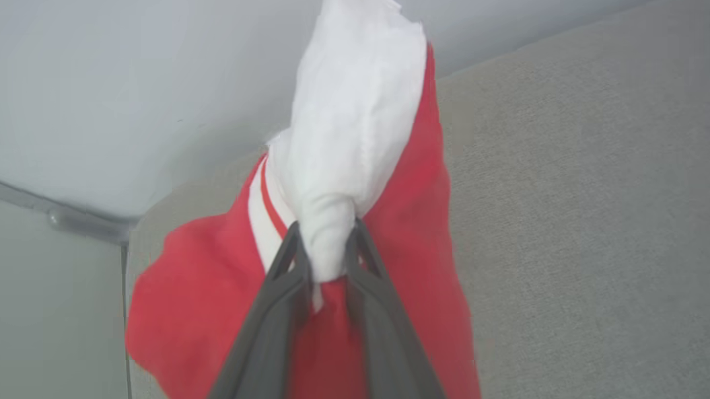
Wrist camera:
Q1. Which is nearer in depth, the point at x=531, y=221 or the point at x=154, y=112?
A1. the point at x=531, y=221

Q2. Farther one, the point at x=571, y=182 or the point at x=259, y=81?
A2. the point at x=259, y=81

Q3. Depth of the point at x=149, y=194 from the viewer?
A3. 0.663m

Q4. Find the real distance, not the image one, between the point at x=259, y=81 and the point at x=222, y=63.
A4. 0.060m

Q5. If I'm looking through this camera, how far away is the point at x=682, y=148?
A5. 0.314m

Q6. Let me check the distance from the point at x=682, y=148 to the point at x=571, y=182.
A6. 0.114m

Q7. Camera distance of the point at x=222, y=63?
A7. 0.448m

